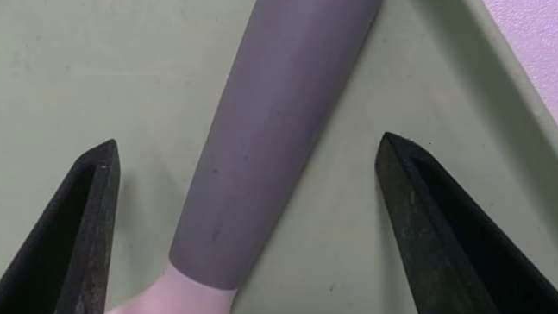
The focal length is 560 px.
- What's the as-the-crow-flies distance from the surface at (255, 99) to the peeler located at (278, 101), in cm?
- roughly 0.5 cm
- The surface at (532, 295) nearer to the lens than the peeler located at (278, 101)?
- Yes
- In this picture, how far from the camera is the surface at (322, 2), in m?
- The depth is 0.116 m.
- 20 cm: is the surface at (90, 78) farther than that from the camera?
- No
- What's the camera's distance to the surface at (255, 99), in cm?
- Around 12.2 cm.
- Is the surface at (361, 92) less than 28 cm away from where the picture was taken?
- Yes
